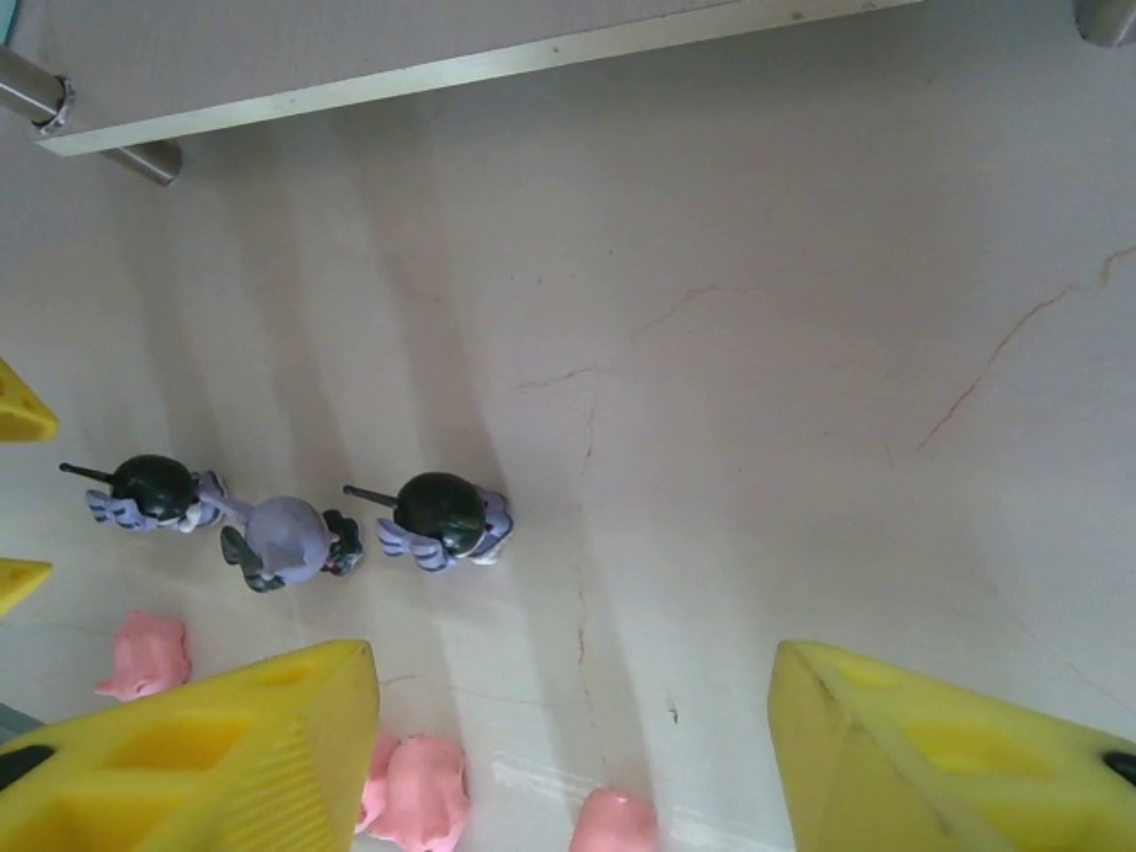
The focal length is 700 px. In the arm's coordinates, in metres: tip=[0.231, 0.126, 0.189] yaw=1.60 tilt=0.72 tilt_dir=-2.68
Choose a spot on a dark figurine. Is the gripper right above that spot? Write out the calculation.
Dark figurine: pixel (290, 542)
Going straight down, the gripper lands at: (738, 596)
Error right in the image ≈ -0.170 m
Error up in the image ≈ 0.019 m
Image right, in the arm's axes = (cos(yaw), sin(yaw)) = (cos(1.60), sin(1.60)) = (-0.029, 1.000)
Image up, in the arm's axes = (-sin(yaw), cos(yaw)) = (-1.000, -0.029)
Move = error right · image right + error up · image up = -0.170 · (-0.029, 1.000) + 0.019 · (-1.000, -0.029) = (-0.014, -0.171) m
Goal = tip + move = (0.231, 0.126) + (-0.014, -0.171) = (0.217, -0.045) m
Distance to move = √((-0.014)² + (-0.171)²) = 0.172 m
Lined up (within 0.02 m)? 0.172 ≥ 0.02, so no
